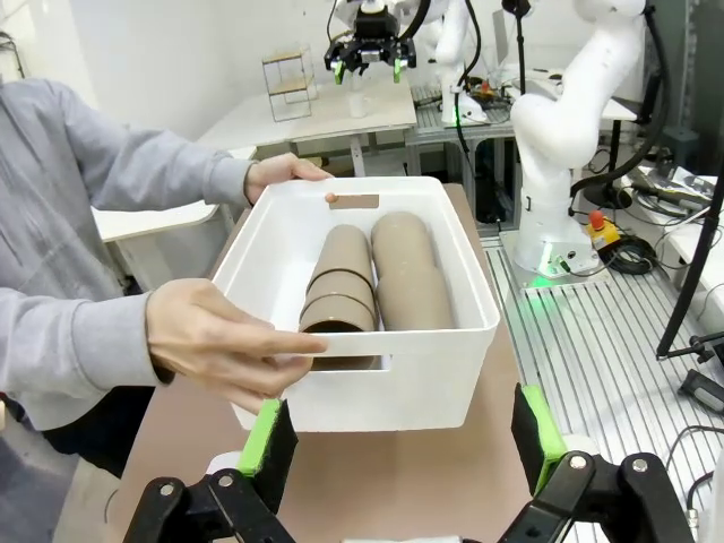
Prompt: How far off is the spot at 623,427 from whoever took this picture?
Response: About 59.2 cm.

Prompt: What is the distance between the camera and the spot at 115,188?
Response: About 56.8 cm.

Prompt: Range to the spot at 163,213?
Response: About 122.0 cm.

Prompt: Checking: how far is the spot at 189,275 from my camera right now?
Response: About 230.8 cm.

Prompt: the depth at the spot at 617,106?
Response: About 182.5 cm.

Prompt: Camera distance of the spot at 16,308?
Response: About 28.6 cm.

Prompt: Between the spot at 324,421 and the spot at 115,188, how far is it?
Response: About 49.6 cm.

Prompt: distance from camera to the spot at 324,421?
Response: About 38.8 cm.

